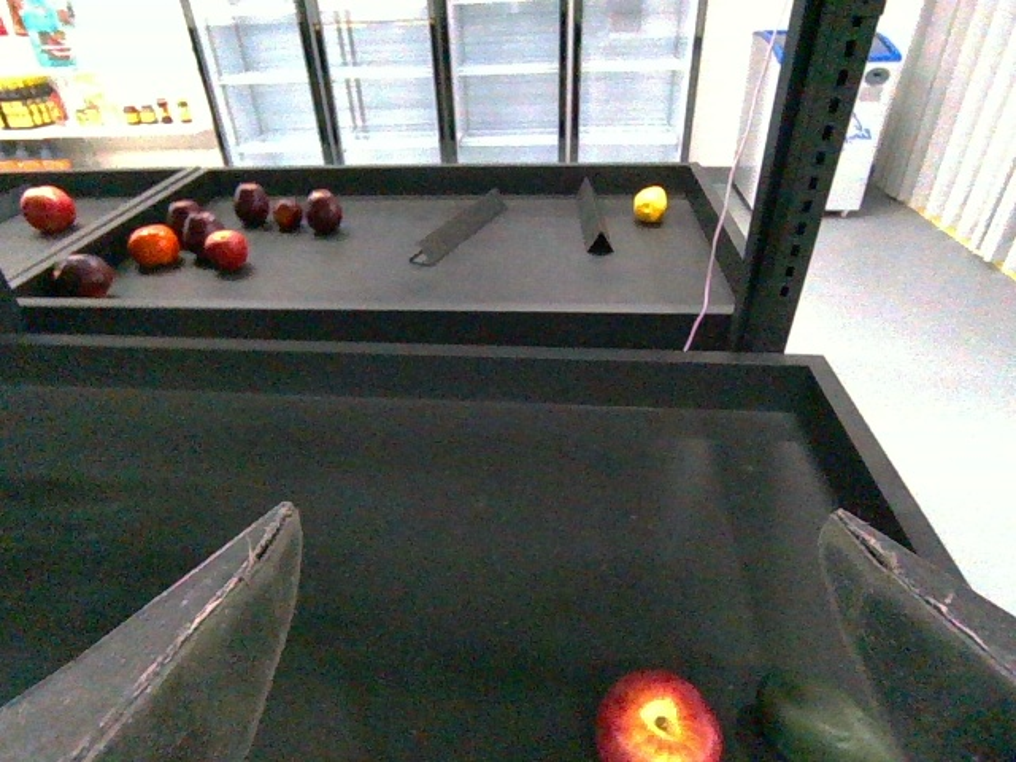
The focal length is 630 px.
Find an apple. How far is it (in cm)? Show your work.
Pixel: (654, 718)
Opposite edges: (597, 715), (713, 715)
Span in the image = 713 - 597 = 116 px
Real span ≈ 7.5 cm
Depth = focal length × real span / span in the image = 630 × 7.5 / 116 = 40.7 cm
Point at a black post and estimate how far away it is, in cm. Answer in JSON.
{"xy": [831, 35], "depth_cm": 57.0}
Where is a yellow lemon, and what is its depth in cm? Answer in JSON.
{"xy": [651, 199], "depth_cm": 128.4}
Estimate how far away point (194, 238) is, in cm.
122.5
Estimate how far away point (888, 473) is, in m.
0.60
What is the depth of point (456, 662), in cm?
50.1
